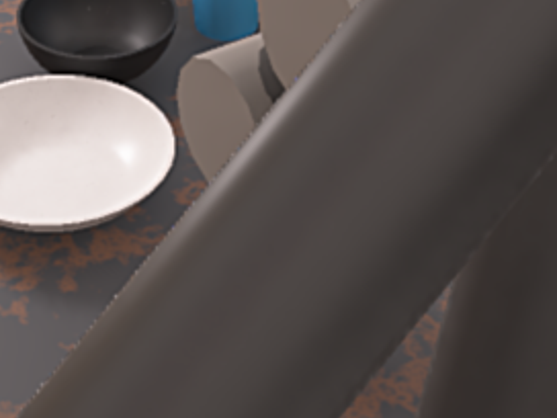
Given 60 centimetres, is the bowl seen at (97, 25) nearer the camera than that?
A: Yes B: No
B: No
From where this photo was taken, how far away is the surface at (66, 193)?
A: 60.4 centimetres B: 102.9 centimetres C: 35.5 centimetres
B: 102.9 centimetres
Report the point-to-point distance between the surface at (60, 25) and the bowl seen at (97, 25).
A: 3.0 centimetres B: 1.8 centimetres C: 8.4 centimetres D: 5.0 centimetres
A: 3.0 centimetres
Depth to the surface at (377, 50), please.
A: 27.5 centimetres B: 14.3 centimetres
A: 27.5 centimetres
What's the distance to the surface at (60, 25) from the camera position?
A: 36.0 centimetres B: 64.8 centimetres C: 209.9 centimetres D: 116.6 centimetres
D: 116.6 centimetres
